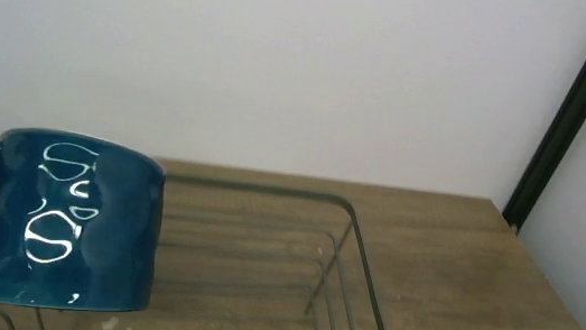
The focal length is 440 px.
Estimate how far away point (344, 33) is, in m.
0.522
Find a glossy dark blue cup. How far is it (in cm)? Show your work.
Pixel: (75, 198)
Edge pixels: (66, 307), (78, 134)
Apparent size = √((78 − 66)² + (307 − 134)²) = 173 px
Physical size ≈ 9.0 cm
Distance from the camera = focal length × physical size / apparent size = 440 × 9.0 / 173 = 22.9 cm
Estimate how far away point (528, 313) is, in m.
0.503
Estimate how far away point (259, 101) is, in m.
0.559
